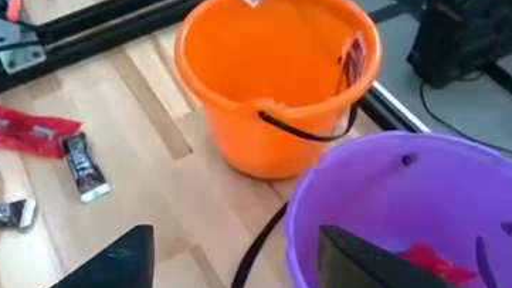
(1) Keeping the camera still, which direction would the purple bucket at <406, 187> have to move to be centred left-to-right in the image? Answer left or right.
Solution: Left
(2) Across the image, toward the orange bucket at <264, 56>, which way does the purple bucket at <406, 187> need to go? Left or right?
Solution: Left
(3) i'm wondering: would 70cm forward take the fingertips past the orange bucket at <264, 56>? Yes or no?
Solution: Yes
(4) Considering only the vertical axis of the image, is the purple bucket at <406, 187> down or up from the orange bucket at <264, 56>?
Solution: Down
